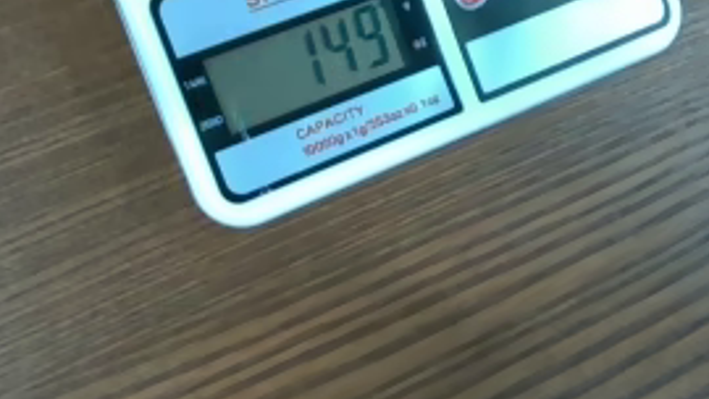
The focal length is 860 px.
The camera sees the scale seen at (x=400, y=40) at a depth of 22 cm.
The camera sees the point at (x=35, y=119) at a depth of 21 cm.
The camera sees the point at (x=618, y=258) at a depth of 25 cm.
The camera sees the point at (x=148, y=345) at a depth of 22 cm.
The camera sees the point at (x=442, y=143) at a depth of 23 cm.
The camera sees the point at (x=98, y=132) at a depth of 22 cm.
